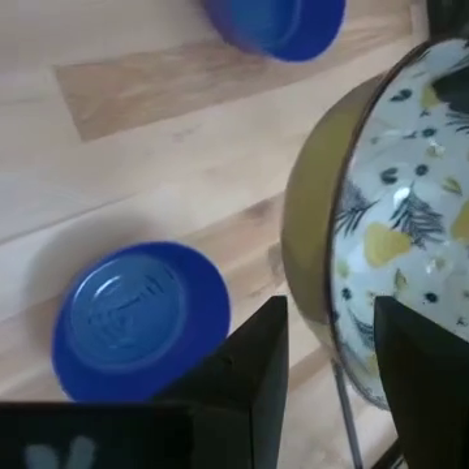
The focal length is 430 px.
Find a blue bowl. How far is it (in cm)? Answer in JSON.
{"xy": [142, 323], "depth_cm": 30.8}
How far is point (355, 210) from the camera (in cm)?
16.6
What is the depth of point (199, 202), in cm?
32.5
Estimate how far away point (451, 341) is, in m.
0.078
